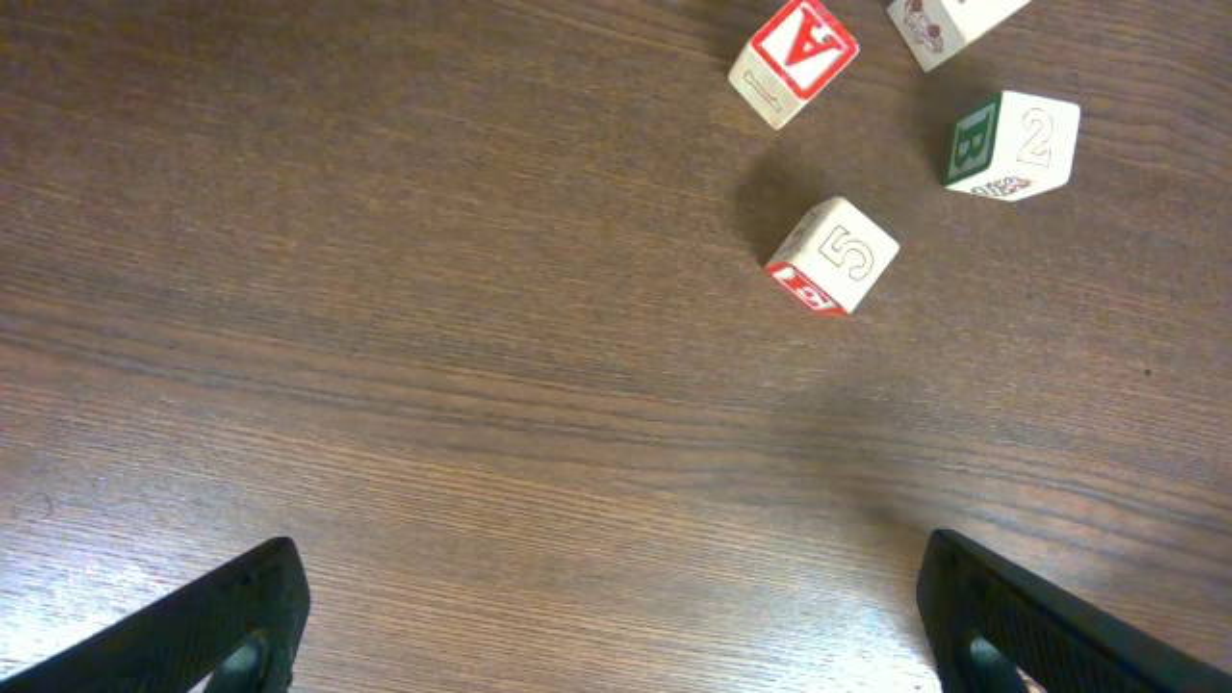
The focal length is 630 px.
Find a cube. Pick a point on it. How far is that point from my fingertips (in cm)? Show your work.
Where the fingertips would meet: at (611, 570), depth ~ 9.5 cm
Cube: at (836, 253), depth ~ 21.9 cm
Ahead = object depth - fingertip depth = 21.9 - 9.5 = 12.4 cm
Right of the fingertips ~ 7.8 cm
Down from the fingertips ~ -6.7 cm
Straight-line distance = sqrt(ahead**2 + right**2 + down**2) = sqrt(12.4**2 + 7.8**2 + (-6.7)**2) = 16.1 cm
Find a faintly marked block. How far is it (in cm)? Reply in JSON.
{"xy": [1015, 137], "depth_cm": 22.4}
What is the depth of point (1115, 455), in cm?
26.1
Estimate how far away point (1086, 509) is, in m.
0.261
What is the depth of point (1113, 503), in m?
0.261
